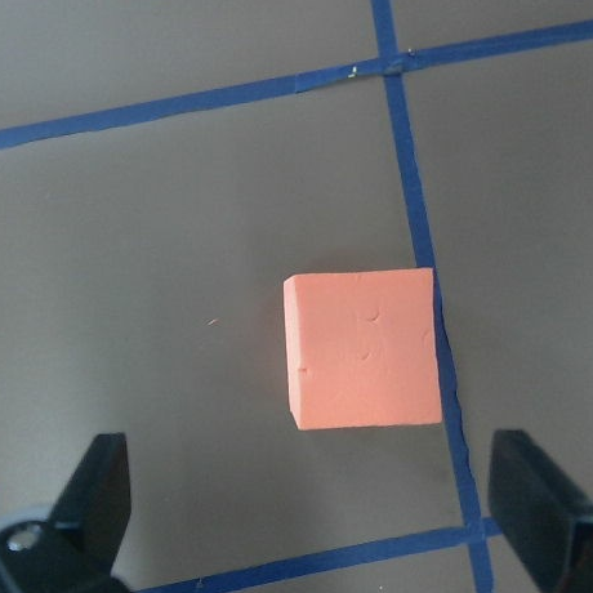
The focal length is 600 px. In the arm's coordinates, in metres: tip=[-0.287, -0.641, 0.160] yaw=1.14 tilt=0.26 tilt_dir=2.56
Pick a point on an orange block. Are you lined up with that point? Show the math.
Orange block: pixel (361, 352)
Where the gripper would land: (288, 405)
Offset right in the picture ≈ 0.028 m
Offset up in the picture ≈ 0.023 m
Picture right, in the arm's axes = (cos(yaw), sin(yaw)) = (cos(1.14), sin(1.14)) = (0.418, 0.909)
Picture up, in the arm's axes = (-sin(yaw), cos(yaw)) = (-0.909, 0.418)
Move = offset right · picture right + offset up · picture up = 0.028 · (0.418, 0.909) + 0.023 · (-0.909, 0.418) = (-0.009, 0.035) m
New position = tip + move = (-0.287, -0.641) + (-0.009, 0.035) = (-0.296, -0.606) m
Length of the move = √((-0.009)² + 0.035²) = 0.036 m
Lined up (within 0.02 m)? 0.036 ≥ 0.02, so no
